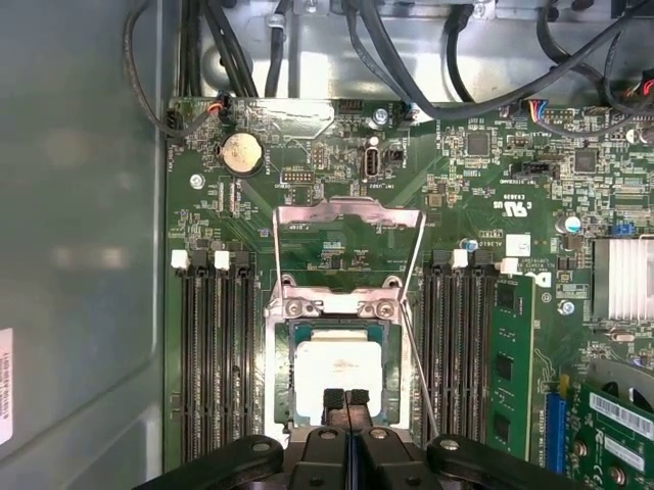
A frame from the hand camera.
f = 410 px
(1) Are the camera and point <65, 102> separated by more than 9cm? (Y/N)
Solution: Y.
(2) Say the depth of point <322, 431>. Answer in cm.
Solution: Roughly 11.4cm.
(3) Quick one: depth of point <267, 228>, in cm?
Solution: Roughly 21.0cm.
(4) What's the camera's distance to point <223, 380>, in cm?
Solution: Roughly 20.8cm.
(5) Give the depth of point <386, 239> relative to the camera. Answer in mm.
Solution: Roughly 212mm.
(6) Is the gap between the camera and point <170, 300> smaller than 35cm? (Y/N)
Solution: Y.
